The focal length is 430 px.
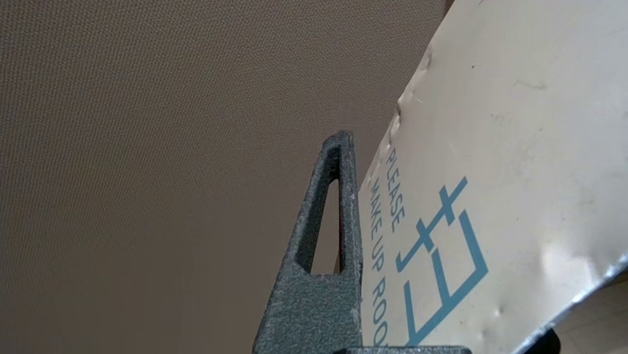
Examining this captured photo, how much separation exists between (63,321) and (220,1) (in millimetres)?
268

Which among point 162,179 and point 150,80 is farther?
point 162,179

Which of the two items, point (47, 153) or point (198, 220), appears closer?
point (47, 153)

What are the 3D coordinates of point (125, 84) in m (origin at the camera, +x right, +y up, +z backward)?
(-0.091, 0.045, -0.210)

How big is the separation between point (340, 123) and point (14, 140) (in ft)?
0.558

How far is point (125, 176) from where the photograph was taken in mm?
248

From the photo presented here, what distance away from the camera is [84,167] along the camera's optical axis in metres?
0.237

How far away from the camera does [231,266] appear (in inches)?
13.14

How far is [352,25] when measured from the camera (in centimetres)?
21.7

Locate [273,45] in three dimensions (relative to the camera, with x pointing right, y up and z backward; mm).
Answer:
(-20, 66, -214)

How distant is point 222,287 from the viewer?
13.76 inches

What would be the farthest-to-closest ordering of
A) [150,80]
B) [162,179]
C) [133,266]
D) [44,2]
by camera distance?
[133,266], [162,179], [150,80], [44,2]

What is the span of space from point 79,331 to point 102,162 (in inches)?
6.85

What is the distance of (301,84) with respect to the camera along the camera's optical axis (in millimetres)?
235

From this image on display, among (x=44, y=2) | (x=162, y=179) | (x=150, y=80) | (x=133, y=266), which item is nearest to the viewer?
(x=44, y=2)

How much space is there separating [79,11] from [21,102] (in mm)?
55

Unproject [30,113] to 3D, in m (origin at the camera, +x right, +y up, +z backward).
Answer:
(-0.134, 0.030, -0.208)

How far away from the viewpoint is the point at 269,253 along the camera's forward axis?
13.24 inches

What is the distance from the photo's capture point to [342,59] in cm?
23.0

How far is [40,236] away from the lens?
0.263m

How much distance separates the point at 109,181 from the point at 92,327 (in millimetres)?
155

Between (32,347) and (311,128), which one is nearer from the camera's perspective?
(311,128)

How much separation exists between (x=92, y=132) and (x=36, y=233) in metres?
0.084
